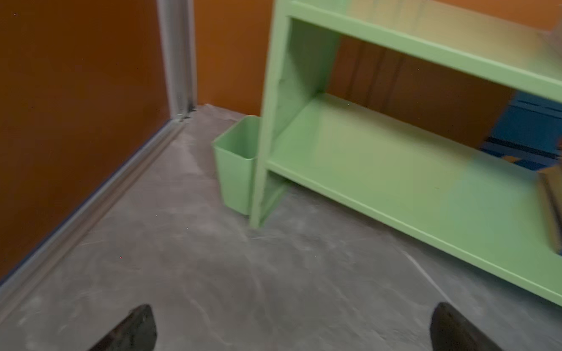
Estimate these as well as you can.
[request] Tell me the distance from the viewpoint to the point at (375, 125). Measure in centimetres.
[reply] 39.4
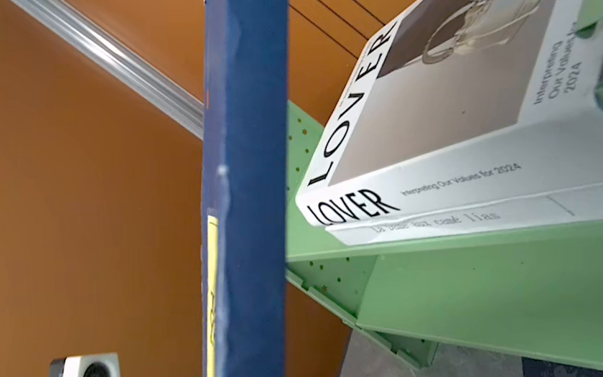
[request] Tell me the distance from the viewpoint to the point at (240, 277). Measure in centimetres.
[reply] 6.3
